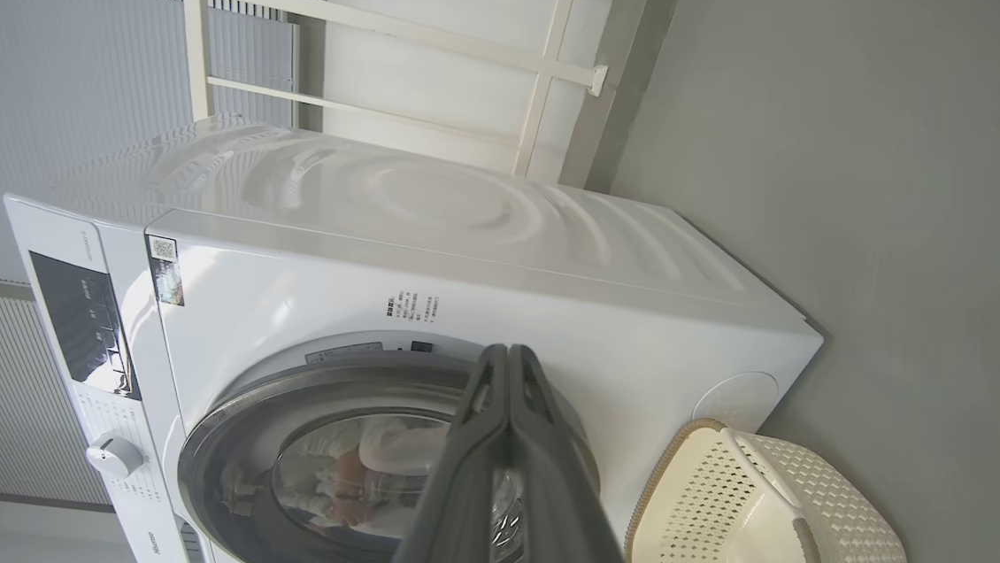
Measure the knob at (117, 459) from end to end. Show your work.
Actual size ≈ 4.9 cm
Opposite edges: (98, 437), (130, 473)
Size in pixels = sqrt((130 - 98)^2 + (473 - 437)^2) = 48 px
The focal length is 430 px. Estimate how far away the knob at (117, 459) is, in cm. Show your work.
Distance from the camera = focal length * actual size / size in pixels = 430 * 4.9 / 48 = 43.9 cm
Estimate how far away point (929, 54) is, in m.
0.39
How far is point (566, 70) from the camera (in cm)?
100.2
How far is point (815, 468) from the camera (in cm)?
39.2
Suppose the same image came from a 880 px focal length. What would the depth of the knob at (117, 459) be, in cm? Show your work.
Distance from the camera = focal length * actual size / size in pixels = 880 * 4.9 / 48 = 89.8 cm
